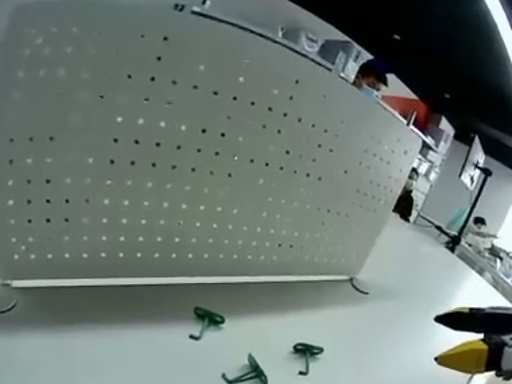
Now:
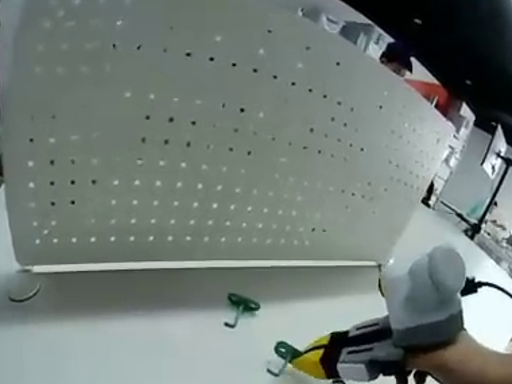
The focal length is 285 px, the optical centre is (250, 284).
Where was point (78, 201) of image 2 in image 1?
[55, 219]
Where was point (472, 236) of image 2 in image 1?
[452, 248]
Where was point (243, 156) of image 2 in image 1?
[222, 178]
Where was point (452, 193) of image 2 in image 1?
[431, 206]
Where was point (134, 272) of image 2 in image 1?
[111, 289]
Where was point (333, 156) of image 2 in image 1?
[305, 176]
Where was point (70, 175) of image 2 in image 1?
[48, 195]
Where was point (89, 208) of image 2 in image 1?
[65, 226]
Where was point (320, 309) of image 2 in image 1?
[292, 325]
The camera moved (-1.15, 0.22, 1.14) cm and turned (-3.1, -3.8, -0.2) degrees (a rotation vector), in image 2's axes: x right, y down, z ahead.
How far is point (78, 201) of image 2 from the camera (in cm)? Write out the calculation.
Match in image 1: (55, 219)
Lens distortion: too large to triangulate
Depth by eye ≈ 27.7 cm
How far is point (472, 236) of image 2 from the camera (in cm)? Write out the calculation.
Match in image 1: (452, 248)
Lens distortion: too large to triangulate
Depth by eye ≈ 168.0 cm
